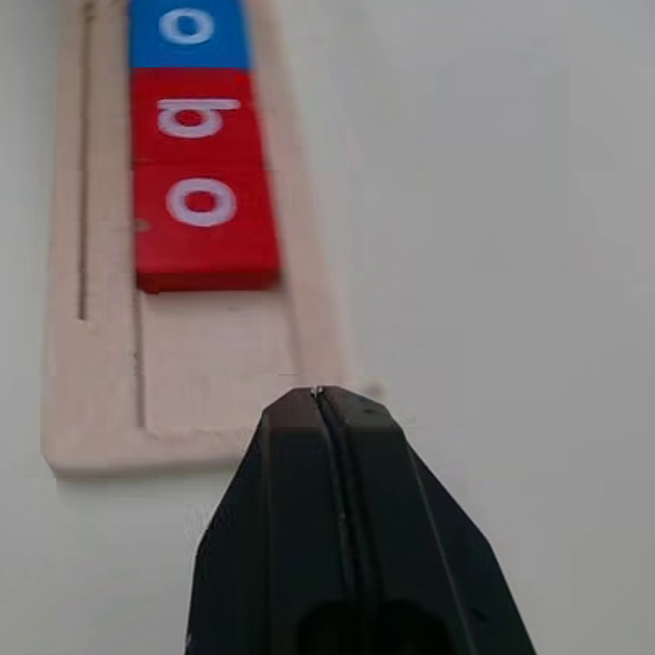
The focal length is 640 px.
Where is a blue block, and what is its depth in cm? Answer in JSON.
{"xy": [182, 29], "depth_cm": 17.1}
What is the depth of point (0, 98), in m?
0.167
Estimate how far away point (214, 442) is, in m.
0.130
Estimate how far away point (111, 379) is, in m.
0.134
